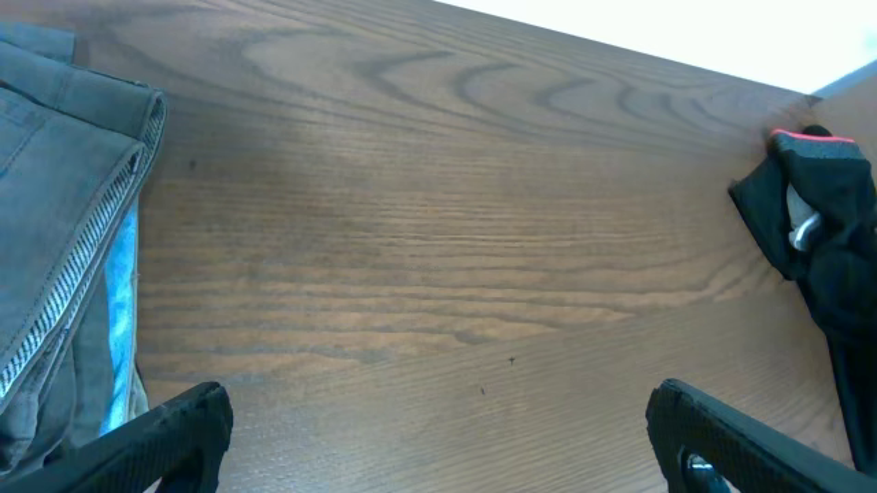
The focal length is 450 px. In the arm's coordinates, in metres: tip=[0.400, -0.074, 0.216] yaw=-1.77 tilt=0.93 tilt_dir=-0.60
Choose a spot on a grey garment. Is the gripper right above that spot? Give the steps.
Grey garment: at (80, 117)
Where the gripper would land: (277, 414)
Gap right in the picture ≈ -0.127 m
Gap up in the picture ≈ 0.144 m
Picture right, in the arm's axes = (cos(yaw), sin(yaw)) = (cos(-1.77), sin(-1.77)) = (-0.198, -0.980)
Picture up, in the arm's axes = (-sin(yaw), cos(yaw)) = (0.980, -0.198)
Move = gap right × picture right + gap up × picture up = -0.127 × (-0.198, -0.980) + 0.144 × (0.980, -0.198) = (0.166, 0.096) m
Goal = tip + move = (0.400, -0.074) + (0.166, 0.096) = (0.566, 0.022) m
Length of the move = √(0.166² + 0.096²) = 0.192 m
Lined up (within 0.02 m)? 0.192 ≥ 0.02, so no
